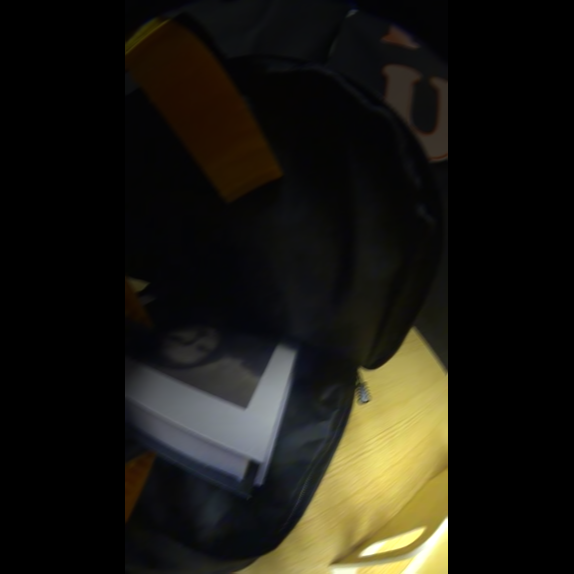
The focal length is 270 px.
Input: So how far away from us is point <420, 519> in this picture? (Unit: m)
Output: 0.116 meters.
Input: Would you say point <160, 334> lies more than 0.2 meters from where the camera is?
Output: No.
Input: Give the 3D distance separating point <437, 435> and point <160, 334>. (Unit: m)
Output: 0.441 meters.
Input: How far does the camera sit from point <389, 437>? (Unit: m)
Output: 0.281 meters.
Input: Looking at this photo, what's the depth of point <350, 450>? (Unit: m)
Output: 0.251 meters.
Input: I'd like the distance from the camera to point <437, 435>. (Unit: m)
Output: 0.306 meters.
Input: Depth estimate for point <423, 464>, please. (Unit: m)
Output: 0.253 meters.
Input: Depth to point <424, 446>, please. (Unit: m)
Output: 0.281 meters.
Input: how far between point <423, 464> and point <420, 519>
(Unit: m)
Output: 0.177 meters.
